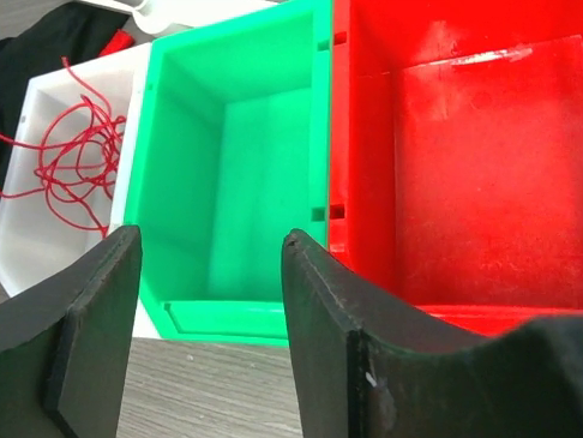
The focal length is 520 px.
To place the red bin at (511, 217) at the green bin at (233, 141), the robot would have to move it horizontally to the left in the image.
the on-screen vertical direction for getting the red bin at (511, 217) to the green bin at (233, 141) is up
